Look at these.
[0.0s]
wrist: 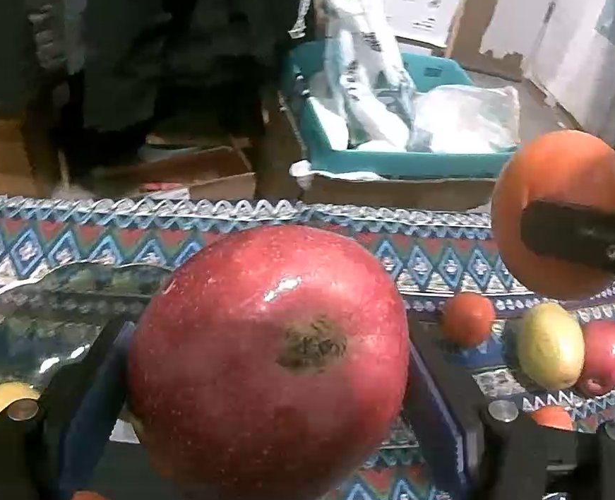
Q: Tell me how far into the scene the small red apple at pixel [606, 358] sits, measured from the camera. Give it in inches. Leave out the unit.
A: 12.3
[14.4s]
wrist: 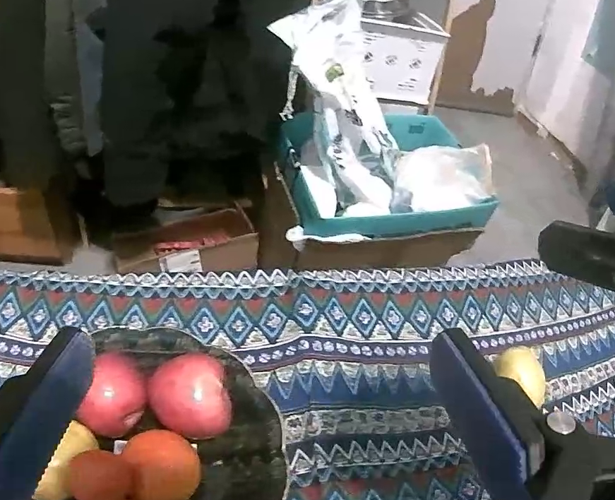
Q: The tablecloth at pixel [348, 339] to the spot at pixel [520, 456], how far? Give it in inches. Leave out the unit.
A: 14.6
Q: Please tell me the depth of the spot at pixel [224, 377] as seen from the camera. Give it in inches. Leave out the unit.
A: 13.4
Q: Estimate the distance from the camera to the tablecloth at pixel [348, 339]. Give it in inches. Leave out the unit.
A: 17.2
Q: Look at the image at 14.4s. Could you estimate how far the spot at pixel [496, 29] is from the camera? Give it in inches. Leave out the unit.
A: 61.9
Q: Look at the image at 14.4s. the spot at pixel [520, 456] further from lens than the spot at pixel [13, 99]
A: no
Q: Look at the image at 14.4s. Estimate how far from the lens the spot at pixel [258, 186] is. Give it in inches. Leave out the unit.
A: 32.4
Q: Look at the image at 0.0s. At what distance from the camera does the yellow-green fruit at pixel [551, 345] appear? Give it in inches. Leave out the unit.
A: 12.5
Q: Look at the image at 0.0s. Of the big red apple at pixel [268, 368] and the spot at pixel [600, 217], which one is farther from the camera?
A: spot at pixel [600, 217]
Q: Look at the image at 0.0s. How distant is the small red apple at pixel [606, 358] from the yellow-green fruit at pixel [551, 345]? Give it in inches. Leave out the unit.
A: 2.6
